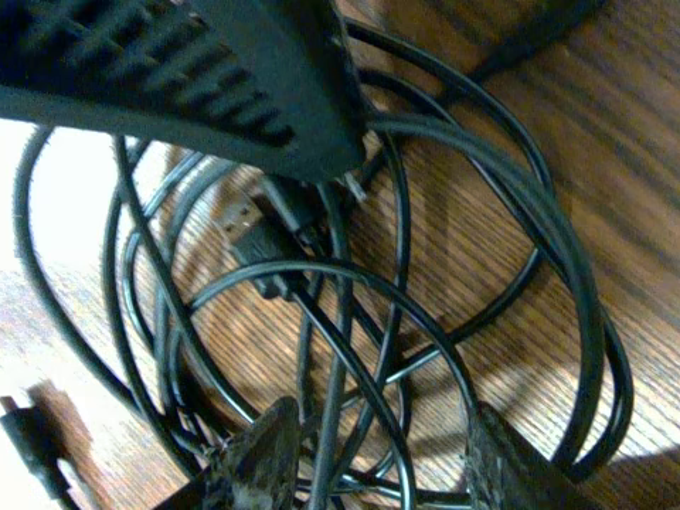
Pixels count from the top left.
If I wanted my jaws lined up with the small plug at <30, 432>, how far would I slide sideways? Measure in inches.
The off-center distance of the small plug at <30, 432> from the gripper centerline is 5.1 in to the left.

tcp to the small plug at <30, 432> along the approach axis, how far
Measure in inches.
The small plug at <30, 432> lies ahead of the gripper tips, along the gripper axis, by 1.9 in.

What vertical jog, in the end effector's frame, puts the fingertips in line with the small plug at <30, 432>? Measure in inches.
To bring the jaws onto the small plug at <30, 432> vertically in the wrist view, the gripper should travel 2.2 in down.

